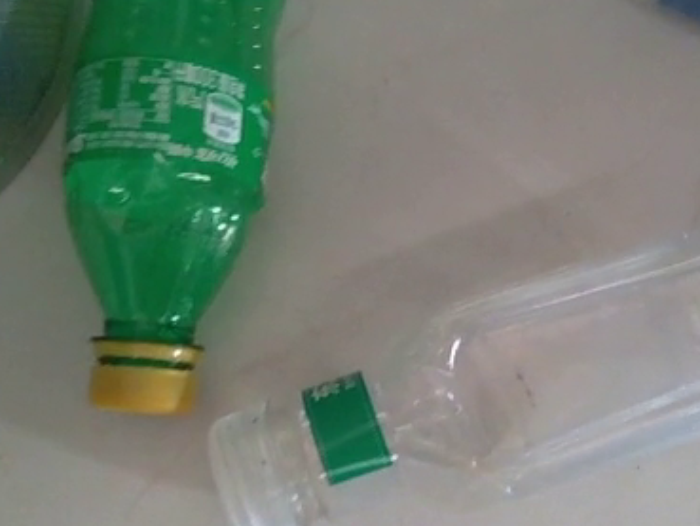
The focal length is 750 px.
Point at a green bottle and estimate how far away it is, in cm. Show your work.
Position in the image: (164, 116)
Endpoints: (68, 127), (267, 149)
Span in pixels = √((267 - 68)² + (149 - 127)²) = 200 px
Physical span ≈ 5.5 cm
Distance = focal length × physical span / span in pixels = 750 × 5.5 / 200 = 20.6 cm
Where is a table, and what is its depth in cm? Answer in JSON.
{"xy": [534, 116], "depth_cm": 27.6}
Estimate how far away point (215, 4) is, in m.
0.214
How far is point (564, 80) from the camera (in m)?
0.280
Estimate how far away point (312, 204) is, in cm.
26.0
